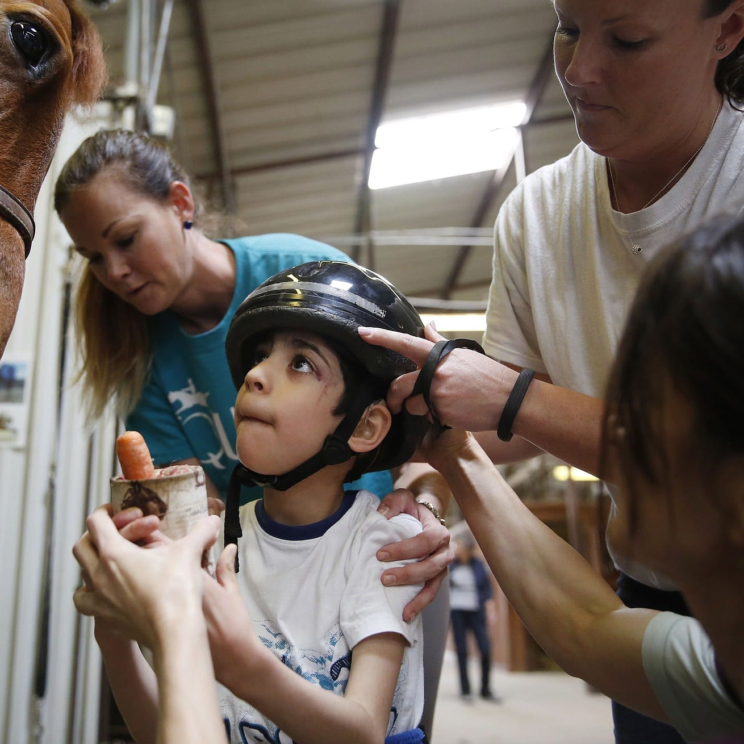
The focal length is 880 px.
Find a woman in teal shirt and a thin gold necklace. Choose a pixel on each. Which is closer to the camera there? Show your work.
Woman in teal shirt: at (177, 313), depth ≈ 126.0 cm
Thin gold necklace: at (662, 188), depth ≈ 89.3 cm
Compare the depths: 89.3 < 126.0
Closer: thin gold necklace
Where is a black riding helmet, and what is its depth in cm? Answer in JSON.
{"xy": [338, 322], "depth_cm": 88.1}
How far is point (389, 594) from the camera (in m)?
0.841
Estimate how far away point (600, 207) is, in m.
0.947
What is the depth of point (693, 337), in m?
0.546
